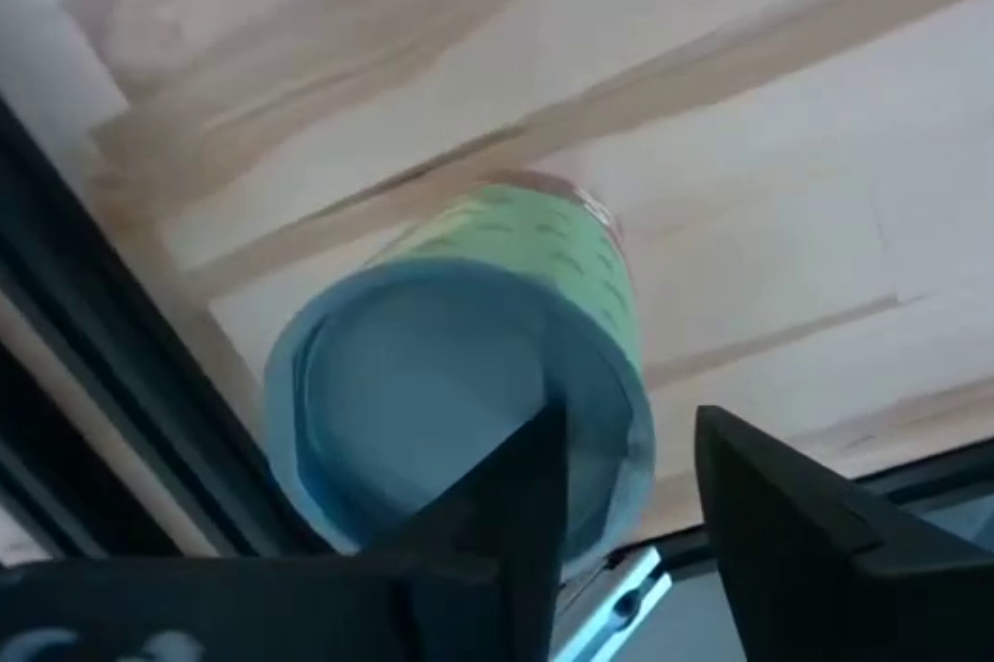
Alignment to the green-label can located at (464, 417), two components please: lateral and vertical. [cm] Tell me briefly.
Roughly 2.8 cm to the left and 0.5 cm up.
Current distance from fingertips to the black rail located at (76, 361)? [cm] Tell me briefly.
About 16.9 cm straight-line.
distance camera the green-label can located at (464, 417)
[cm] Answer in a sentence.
That's 10.4 cm.
